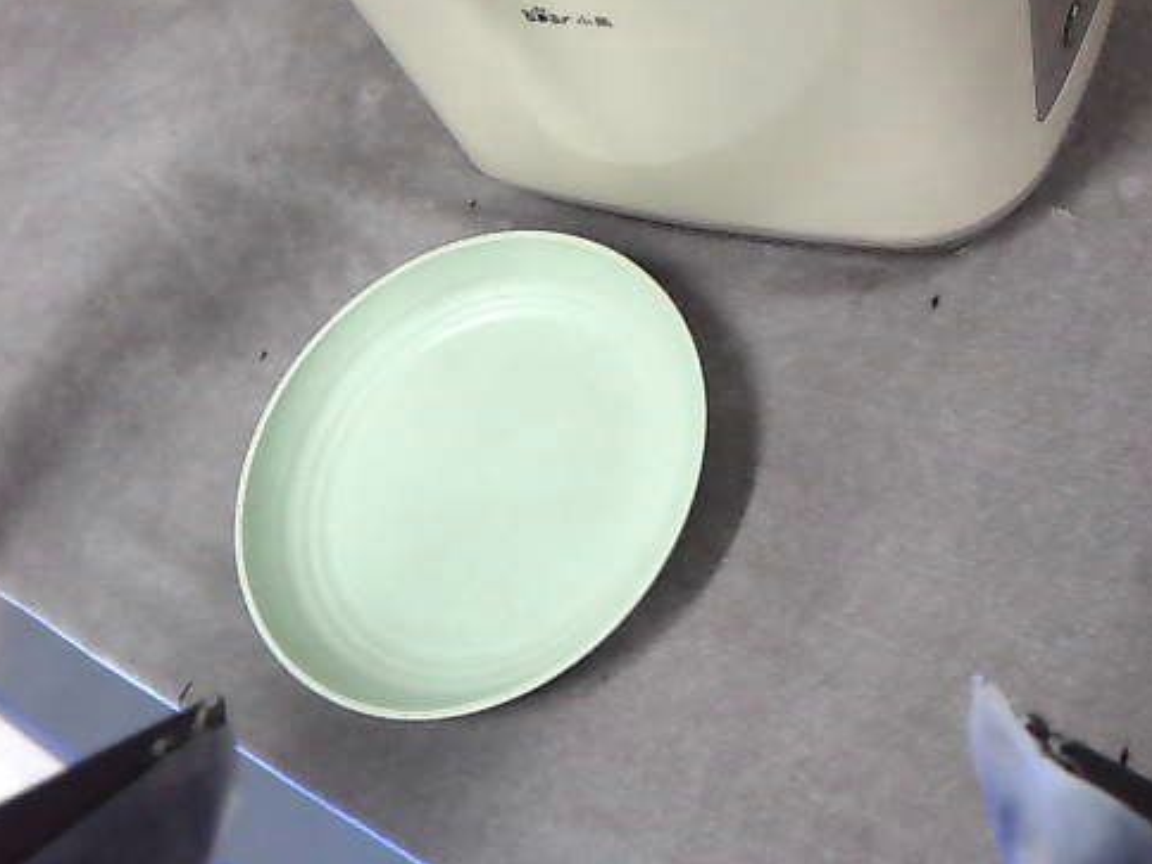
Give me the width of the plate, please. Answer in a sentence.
My estimate is 199 mm.

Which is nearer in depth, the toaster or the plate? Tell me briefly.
The toaster, I think.

